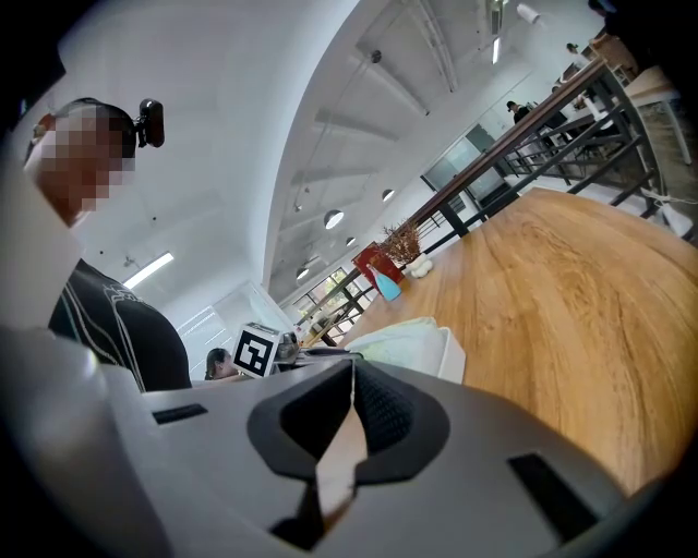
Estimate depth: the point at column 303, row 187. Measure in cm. Approx. 363.2 centimeters
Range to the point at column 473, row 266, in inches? Approx. 16.2 inches
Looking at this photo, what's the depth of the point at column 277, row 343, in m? Approx. 0.206 meters
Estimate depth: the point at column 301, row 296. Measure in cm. Approx. 567.8 centimeters
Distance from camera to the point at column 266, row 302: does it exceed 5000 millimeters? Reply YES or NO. NO
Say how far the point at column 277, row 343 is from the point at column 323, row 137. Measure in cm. Approx. 405.5 centimeters
